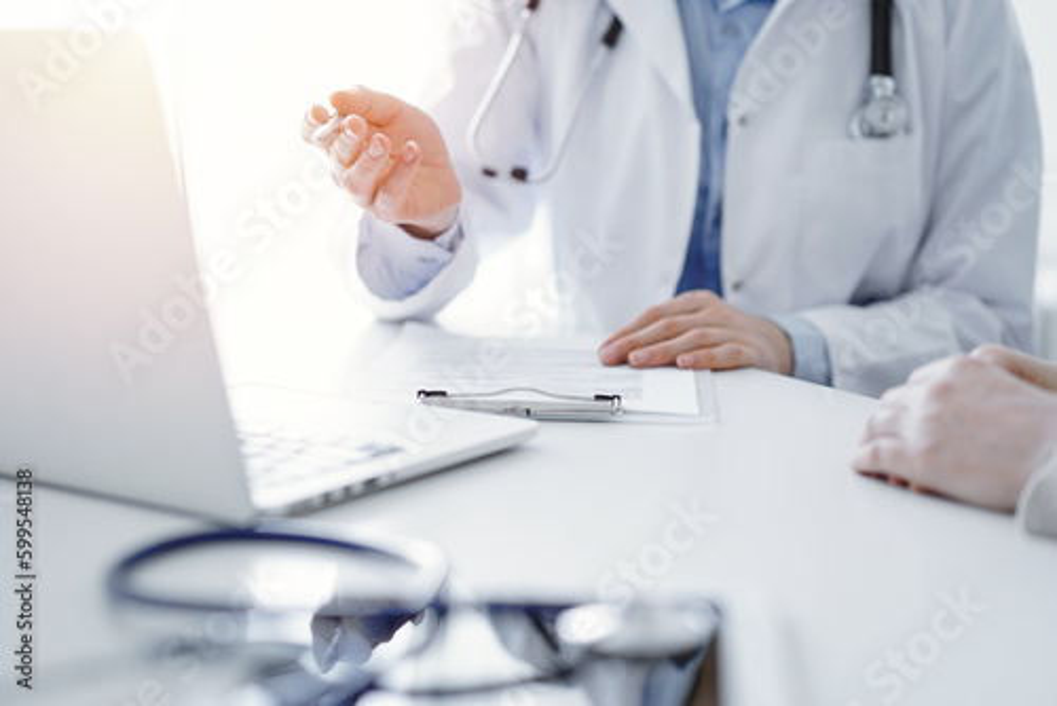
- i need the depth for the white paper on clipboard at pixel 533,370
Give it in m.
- Its depth is about 0.951 meters.
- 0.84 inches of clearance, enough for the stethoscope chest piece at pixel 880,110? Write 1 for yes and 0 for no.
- 0
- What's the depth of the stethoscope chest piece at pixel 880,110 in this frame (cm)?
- Close to 124.5 centimeters.
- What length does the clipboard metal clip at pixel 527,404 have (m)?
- I'd put the clipboard metal clip at pixel 527,404 at 0.110 meters.
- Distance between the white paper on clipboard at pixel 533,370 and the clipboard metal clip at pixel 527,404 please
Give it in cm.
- Estimated: 9.5 centimeters.
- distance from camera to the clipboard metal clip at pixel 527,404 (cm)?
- About 85.7 centimeters.
